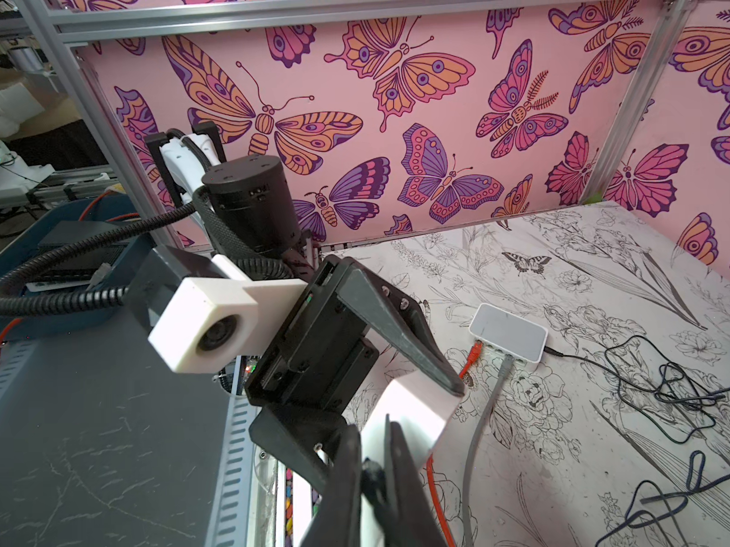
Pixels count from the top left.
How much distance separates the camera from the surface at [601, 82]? Approximately 0.62 metres.
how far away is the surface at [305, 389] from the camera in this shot Approximately 0.20 metres.
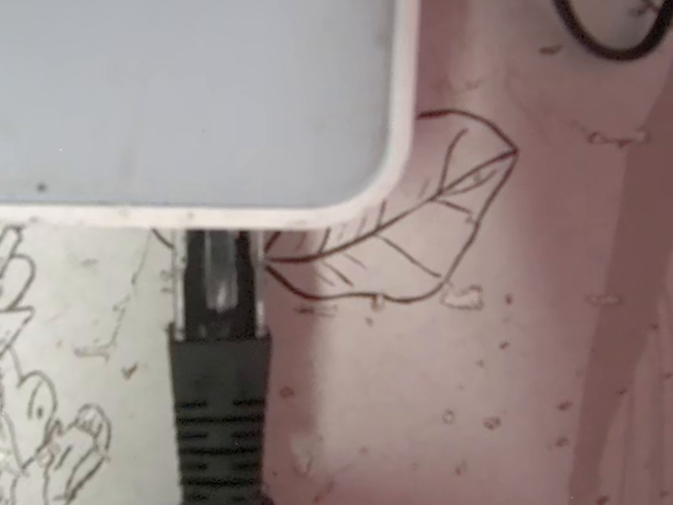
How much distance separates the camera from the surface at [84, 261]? Approximately 0.09 metres.
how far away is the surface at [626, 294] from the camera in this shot Approximately 0.11 metres.
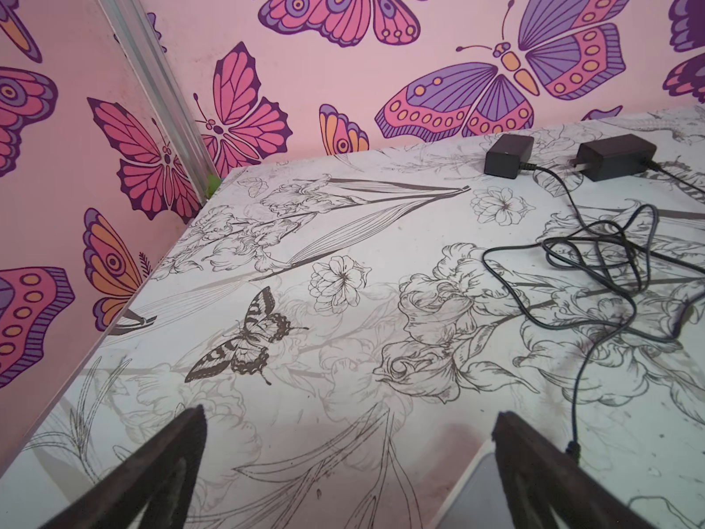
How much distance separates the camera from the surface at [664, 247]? Approximately 0.23 metres.
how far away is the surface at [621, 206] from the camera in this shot Approximately 0.27 metres.
